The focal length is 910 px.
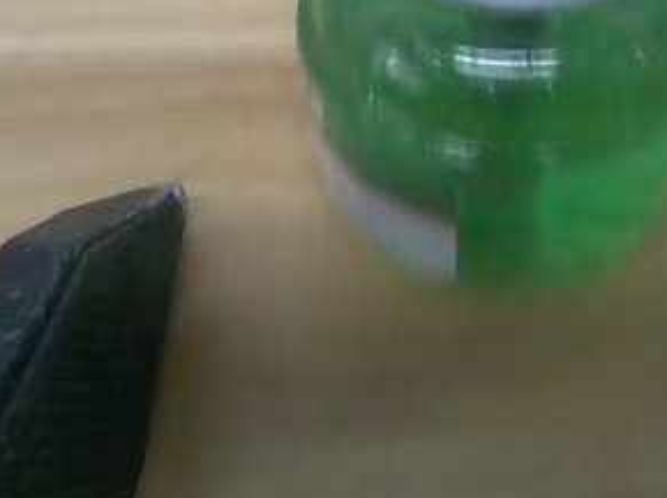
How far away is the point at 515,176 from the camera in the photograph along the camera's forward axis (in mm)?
83

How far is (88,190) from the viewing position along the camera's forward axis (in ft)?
0.370

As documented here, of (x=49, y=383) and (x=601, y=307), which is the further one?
(x=601, y=307)

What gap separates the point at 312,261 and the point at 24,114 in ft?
0.144

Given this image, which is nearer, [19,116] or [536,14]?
[536,14]

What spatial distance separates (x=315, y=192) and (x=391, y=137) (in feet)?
0.087

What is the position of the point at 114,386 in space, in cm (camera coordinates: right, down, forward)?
(-1.8, 1.1, 8.1)

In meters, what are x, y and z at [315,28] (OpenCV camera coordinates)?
(-0.002, -0.022, 0.088)

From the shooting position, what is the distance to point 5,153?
0.116m

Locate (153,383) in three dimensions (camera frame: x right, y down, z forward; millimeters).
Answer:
(-18, 13, 95)

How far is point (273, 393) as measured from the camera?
0.098 m

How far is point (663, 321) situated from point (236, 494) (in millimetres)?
48

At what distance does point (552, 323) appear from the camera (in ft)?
0.322

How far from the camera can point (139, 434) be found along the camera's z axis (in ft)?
0.290

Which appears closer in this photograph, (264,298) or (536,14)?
(536,14)

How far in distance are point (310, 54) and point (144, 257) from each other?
0.025 meters

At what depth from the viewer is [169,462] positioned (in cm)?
9.5

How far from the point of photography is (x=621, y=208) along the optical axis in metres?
0.091

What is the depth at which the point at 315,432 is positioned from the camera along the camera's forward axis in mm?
95

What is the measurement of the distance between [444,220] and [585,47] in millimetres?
23

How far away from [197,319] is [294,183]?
2.0cm
